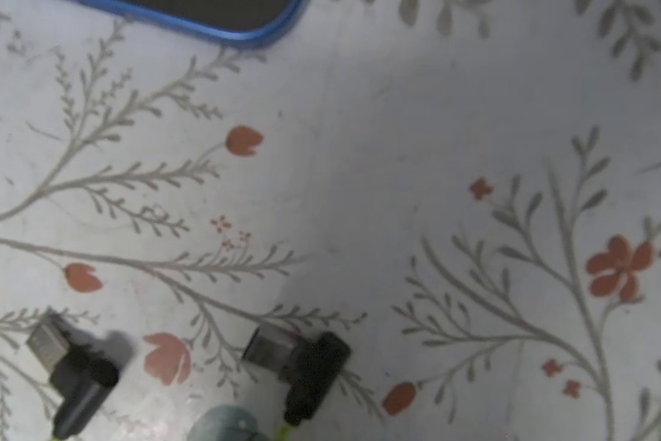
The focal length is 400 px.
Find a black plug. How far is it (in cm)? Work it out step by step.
Location: (305, 362)
Opposite edges: (249, 341), (329, 390)
Span in pixels = √((329 − 249)² + (390 − 341)²) = 94 px
Physical span ≈ 2.0 cm
Distance from the camera = focal length × physical span ÷ span in pixels = 400 × 2.0 ÷ 94 = 8.5 cm
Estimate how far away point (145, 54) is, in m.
0.078
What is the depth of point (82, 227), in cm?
8.6
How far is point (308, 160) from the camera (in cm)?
8.1
